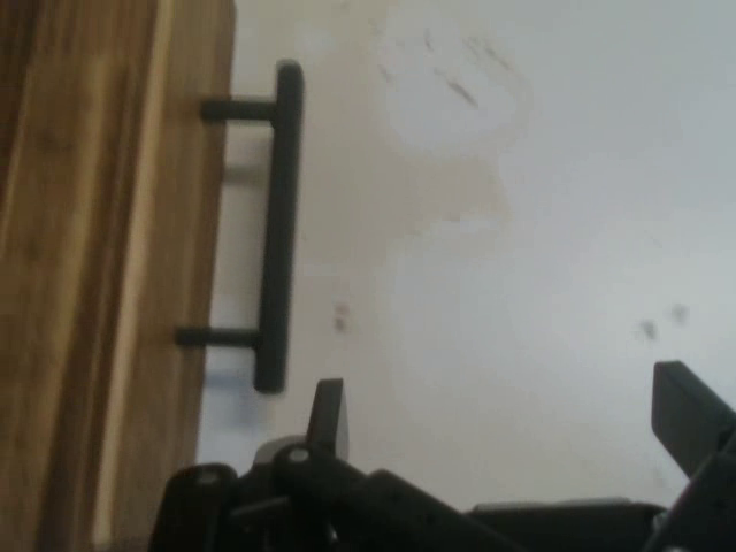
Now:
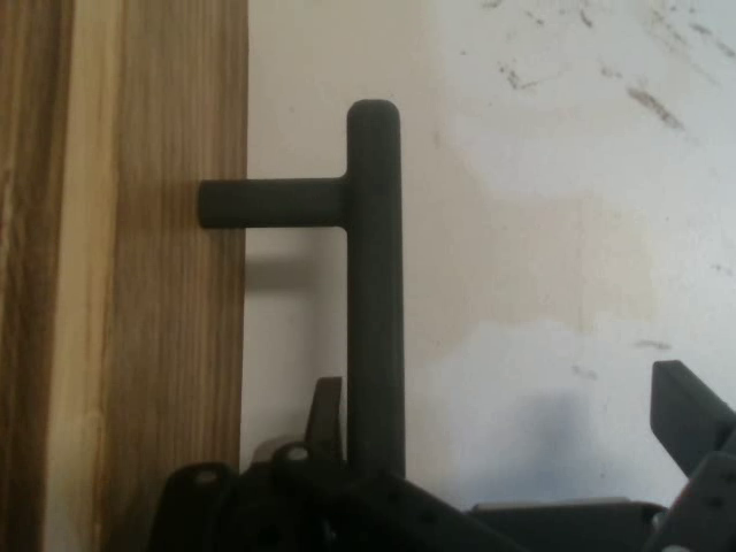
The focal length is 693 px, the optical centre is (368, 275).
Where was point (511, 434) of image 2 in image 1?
[371, 264]
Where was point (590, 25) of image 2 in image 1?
[432, 50]
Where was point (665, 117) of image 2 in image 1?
[469, 100]
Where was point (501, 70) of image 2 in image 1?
[381, 71]
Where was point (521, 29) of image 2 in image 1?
[394, 50]
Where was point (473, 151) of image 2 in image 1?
[362, 113]
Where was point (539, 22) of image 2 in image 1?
[404, 47]
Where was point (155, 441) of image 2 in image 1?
[179, 203]
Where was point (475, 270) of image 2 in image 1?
[358, 177]
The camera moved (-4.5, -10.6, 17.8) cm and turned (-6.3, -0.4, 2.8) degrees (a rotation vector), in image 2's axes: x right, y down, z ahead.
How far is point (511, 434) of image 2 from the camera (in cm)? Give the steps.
Match in image 1: (371, 264)
Lens distortion: small
Corrected for the turn = (371, 264) rotated by (6.3, 0.4, -2.8) degrees = (373, 187)
Shift in y = 187 - 434 = -247 px
Pixels from centre = 187 - 275 = -88 px
Depth = (focal length × move down - pixels from centre × move ahead) / shift = (693 × (-10.6) - (-88) × 17.8) / (-247) = (-7345.8 - (-1566.4)) / (-247) = -5779.4 / (-247) = 23.4 cm
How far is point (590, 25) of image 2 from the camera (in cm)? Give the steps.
Match in image 1: (432, 50)
Lens distortion: small
Corrected for the turn = (432, 50) rotated by (6.3, 0.4, -2.8) degrees = (426, -41)
Shift in x = 426 - 590 = -164 px
Pixels from centre = 426 - 368 = 58 px
Depth = (focal length × move right - pixels from centre × move ahead) / shift = (693 × (-4.5) - 58 × 17.8) / (-164) = (-3118.5 - 1032.4) / (-164) = -4150.9 / (-164) = 25.3 cm
